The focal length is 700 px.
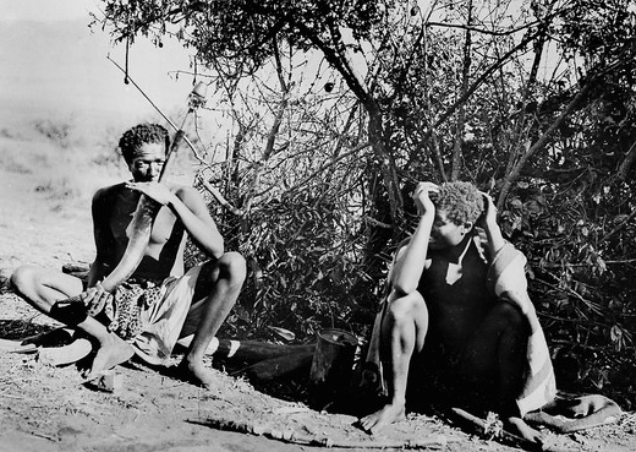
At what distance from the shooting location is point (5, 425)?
11.1 feet

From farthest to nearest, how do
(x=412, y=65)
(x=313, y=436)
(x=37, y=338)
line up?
(x=412, y=65) → (x=37, y=338) → (x=313, y=436)

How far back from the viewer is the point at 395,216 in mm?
5236

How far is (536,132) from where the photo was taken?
5014mm

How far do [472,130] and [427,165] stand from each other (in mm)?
420

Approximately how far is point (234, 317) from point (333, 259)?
92 centimetres

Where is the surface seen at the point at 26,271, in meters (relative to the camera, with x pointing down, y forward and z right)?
(0.27, 4.12, -1.72)

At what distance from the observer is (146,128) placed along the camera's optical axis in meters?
4.33

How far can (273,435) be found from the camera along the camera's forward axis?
11.5 ft

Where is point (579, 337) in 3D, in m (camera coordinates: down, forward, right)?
(0.73, 4.62, 1.72)

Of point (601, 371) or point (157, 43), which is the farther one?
point (157, 43)

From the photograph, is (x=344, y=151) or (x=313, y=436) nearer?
(x=313, y=436)

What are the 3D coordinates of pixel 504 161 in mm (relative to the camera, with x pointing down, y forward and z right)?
(-467, 5081, 1344)

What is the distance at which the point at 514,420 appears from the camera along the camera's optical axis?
12.3ft

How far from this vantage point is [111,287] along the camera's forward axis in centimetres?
415

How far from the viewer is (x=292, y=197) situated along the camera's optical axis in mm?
5568

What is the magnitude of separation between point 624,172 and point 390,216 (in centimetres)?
165

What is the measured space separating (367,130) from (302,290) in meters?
1.35

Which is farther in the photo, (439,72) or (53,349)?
(439,72)

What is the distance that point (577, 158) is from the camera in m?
4.84

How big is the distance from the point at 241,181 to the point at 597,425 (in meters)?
3.22

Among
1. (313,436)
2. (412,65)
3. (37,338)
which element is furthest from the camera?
(412,65)

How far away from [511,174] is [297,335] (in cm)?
205
